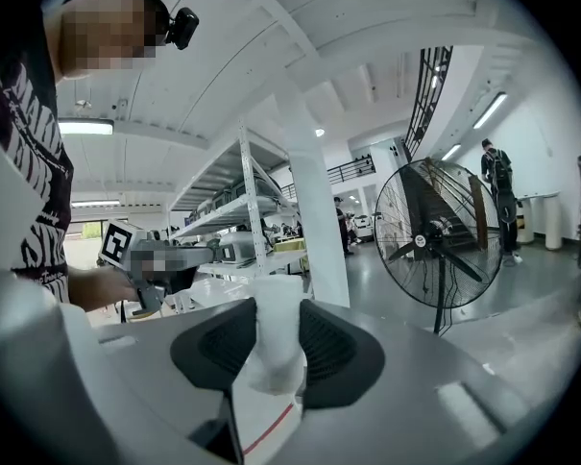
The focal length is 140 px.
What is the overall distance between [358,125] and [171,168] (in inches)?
258.17

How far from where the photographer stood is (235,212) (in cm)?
98.0

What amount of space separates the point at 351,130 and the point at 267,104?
5521 mm

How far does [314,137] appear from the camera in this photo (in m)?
1.06

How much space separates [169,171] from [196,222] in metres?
2.31

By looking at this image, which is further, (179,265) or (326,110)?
(326,110)

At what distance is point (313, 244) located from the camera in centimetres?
106.2

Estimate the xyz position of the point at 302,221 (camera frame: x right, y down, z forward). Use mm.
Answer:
(94, -83, 1087)

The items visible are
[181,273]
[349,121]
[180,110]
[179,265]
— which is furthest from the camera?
[349,121]

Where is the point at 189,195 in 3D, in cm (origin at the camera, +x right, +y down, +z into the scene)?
(-115.5, -42.5, 142.5)

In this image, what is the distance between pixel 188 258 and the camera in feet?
0.67

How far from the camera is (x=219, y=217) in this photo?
98.6cm

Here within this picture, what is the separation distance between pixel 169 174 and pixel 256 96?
8.222 feet

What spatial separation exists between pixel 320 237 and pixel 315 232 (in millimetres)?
54

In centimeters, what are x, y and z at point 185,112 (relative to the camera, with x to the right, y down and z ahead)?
(-127.2, -148.1, 121.6)

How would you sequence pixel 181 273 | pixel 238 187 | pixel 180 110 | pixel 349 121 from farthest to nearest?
pixel 349 121, pixel 180 110, pixel 238 187, pixel 181 273

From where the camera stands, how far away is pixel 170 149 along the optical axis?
67.92 inches

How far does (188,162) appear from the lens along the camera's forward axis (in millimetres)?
2265

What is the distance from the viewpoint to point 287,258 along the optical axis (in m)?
1.02

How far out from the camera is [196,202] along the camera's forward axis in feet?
5.59

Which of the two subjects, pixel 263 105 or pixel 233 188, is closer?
pixel 233 188

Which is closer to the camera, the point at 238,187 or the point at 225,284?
the point at 238,187

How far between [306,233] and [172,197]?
413.7 centimetres
